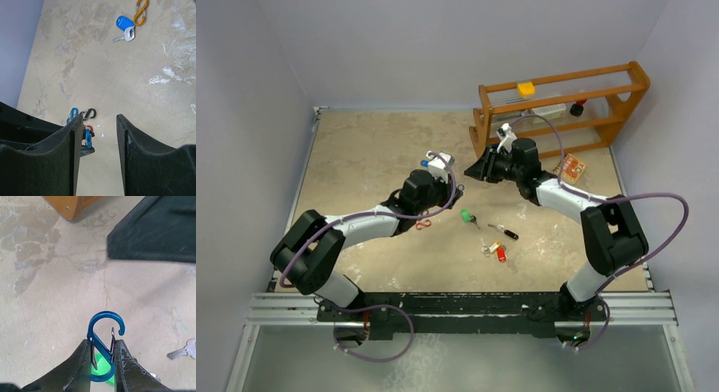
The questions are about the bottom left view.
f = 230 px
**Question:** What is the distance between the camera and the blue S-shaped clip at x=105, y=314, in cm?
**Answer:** 13.6 centimeters, roughly.

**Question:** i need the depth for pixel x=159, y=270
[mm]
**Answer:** About 303 millimeters from the camera.

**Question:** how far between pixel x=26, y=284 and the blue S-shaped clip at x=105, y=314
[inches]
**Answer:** Somewhere around 5.6 inches.

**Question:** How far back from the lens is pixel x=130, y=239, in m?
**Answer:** It's 0.109 meters away.

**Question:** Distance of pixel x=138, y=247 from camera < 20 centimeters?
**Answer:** yes

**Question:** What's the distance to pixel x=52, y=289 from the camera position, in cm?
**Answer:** Its depth is about 25.7 centimeters.

